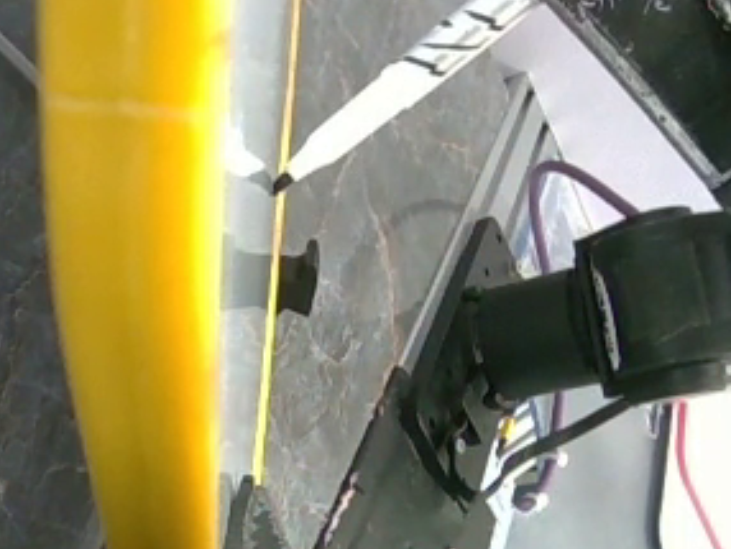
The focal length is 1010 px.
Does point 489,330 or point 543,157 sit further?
point 543,157

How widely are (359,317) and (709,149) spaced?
9.55 inches

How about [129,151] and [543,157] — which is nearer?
[129,151]

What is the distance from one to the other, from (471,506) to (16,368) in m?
0.30

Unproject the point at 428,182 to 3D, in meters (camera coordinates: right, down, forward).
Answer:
(0.034, -0.051, 0.595)

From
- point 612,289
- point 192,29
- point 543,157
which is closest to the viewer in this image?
point 192,29

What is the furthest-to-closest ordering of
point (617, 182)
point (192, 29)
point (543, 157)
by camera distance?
point (617, 182) → point (543, 157) → point (192, 29)

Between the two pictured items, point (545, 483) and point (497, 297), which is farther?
point (545, 483)

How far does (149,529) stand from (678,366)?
44.5 cm

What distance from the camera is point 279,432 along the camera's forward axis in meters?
0.39

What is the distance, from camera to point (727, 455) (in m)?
1.05

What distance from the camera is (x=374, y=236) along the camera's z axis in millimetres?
515

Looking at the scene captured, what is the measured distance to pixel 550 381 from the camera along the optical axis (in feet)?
1.77

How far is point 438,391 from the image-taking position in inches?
20.03

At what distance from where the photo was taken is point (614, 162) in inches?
34.05

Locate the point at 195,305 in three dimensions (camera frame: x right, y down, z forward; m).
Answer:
(-0.011, 0.002, 0.064)

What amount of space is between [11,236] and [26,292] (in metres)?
0.02

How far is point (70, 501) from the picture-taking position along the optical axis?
28.5 cm

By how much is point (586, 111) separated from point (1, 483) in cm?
66.1

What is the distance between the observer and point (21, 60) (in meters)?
0.32

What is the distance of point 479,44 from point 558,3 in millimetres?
23

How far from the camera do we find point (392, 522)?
1.479 ft

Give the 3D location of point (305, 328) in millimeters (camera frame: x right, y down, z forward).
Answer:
(-26, 23, 432)
